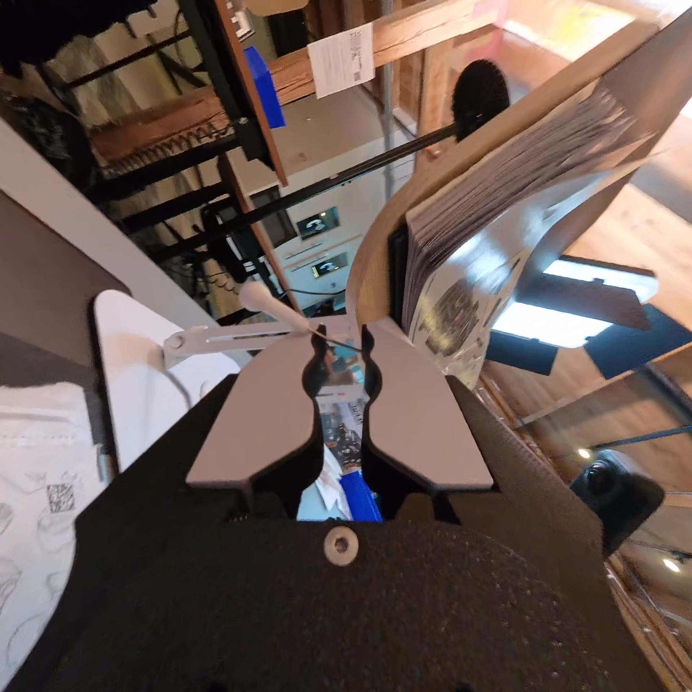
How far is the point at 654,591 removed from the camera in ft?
12.36

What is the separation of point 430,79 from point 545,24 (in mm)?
2026

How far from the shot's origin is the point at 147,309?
0.23 metres

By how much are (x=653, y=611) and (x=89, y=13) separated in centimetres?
742.8

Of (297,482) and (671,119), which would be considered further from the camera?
(671,119)

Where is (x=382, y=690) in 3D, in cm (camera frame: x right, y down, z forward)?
(0.5, 4.3, 3.6)

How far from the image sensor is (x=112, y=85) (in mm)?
2609

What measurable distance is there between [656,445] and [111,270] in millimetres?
4407

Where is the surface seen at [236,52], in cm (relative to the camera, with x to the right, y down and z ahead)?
(-35.9, -96.5, 95.3)

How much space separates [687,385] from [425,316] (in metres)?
3.64

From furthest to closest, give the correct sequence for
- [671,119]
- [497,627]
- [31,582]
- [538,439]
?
[538,439] → [671,119] → [31,582] → [497,627]

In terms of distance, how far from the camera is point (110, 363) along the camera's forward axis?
167mm

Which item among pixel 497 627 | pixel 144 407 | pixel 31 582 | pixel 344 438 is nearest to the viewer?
pixel 497 627

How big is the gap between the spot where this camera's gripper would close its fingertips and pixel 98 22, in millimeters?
2017

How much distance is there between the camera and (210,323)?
363 millimetres

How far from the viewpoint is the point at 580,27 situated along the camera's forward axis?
1.64 m

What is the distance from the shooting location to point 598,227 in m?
2.58

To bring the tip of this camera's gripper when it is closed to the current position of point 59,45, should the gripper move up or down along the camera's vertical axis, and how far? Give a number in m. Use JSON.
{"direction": "up", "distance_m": 1.264}

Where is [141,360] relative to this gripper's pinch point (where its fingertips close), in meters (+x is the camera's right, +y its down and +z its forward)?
(-0.135, 0.019, 0.050)

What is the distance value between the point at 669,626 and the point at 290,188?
7.77 metres

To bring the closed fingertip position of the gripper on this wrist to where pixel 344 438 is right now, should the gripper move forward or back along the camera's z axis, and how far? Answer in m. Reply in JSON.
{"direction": "forward", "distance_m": 0.526}

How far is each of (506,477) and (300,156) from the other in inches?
214.39

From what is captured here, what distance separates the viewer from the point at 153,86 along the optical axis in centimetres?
343.5

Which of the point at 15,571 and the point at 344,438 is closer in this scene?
the point at 15,571

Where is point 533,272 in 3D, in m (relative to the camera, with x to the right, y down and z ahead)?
(0.236, -0.093, 0.366)

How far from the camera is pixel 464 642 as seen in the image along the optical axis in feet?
0.13

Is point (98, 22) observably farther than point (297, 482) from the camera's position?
Yes
